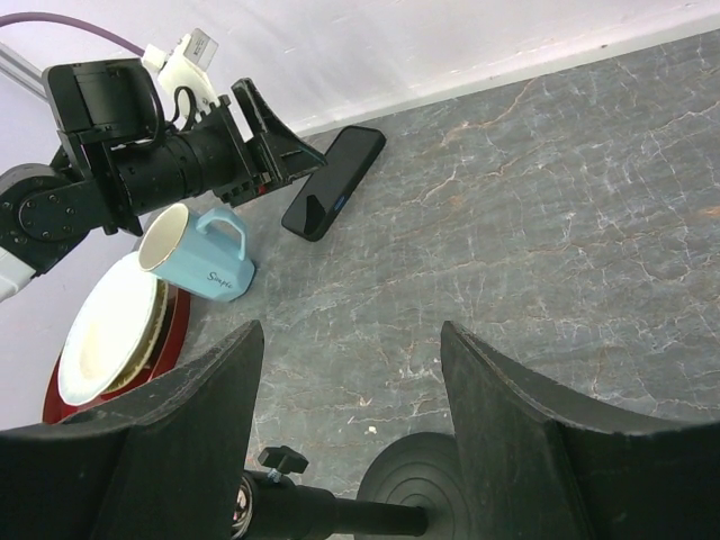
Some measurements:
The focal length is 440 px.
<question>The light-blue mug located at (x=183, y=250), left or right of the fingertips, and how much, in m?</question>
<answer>0.173 meters to the left</answer>
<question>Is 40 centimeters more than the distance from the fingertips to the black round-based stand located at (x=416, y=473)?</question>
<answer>yes</answer>
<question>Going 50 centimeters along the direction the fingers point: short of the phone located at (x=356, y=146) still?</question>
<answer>no</answer>
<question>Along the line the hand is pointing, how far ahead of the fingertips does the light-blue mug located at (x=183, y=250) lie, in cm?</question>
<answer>22.5 centimeters</answer>
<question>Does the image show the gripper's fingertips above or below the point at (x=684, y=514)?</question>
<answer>above</answer>
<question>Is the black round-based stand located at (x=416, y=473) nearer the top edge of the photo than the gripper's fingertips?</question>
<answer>no</answer>
